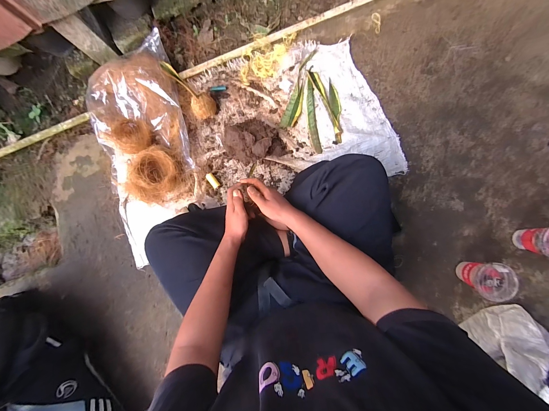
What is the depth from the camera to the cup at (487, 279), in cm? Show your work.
Opposite edges: (457, 277), (518, 279)
True size parallel to the image plane ≈ 16.8 cm
Size in pixels = √((518 - 457)² + (279 - 277)²) = 61 px
Focal length ≈ 230 px
Distance = focal length × true size / size in pixels = 230 × 16.8 / 61 = 63.3 cm
